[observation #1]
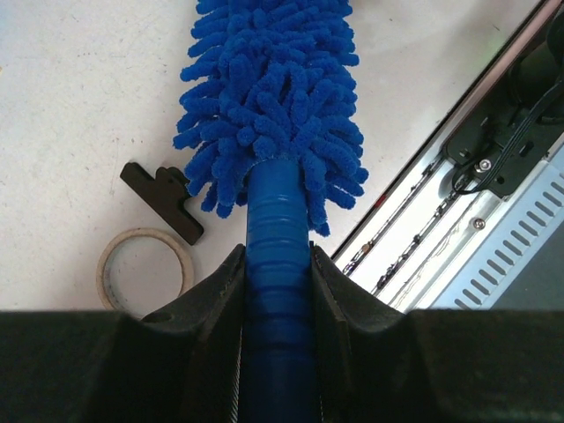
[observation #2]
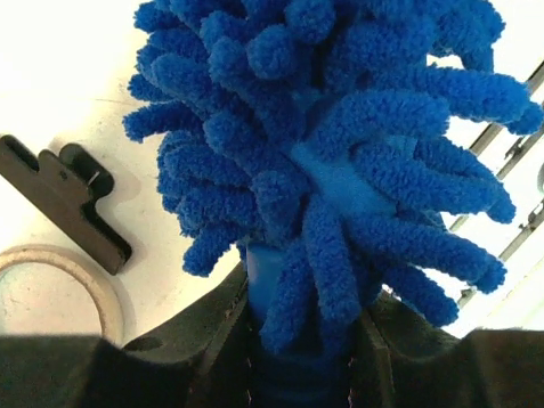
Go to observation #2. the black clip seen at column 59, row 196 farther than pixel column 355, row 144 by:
16.1 centimeters.
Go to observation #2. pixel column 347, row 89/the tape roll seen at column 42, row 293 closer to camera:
Pixel column 347, row 89.
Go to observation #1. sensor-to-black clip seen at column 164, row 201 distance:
32.1 centimeters.
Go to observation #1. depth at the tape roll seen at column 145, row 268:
33.1 centimeters.
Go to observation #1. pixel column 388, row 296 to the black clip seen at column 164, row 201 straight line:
22.2 centimeters.
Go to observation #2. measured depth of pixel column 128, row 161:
25.6 centimeters.
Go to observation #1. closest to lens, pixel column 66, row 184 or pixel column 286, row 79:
Pixel column 286, row 79.
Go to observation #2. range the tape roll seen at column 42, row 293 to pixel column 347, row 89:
25.3 centimeters.
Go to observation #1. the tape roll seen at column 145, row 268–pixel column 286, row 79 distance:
24.7 centimeters.
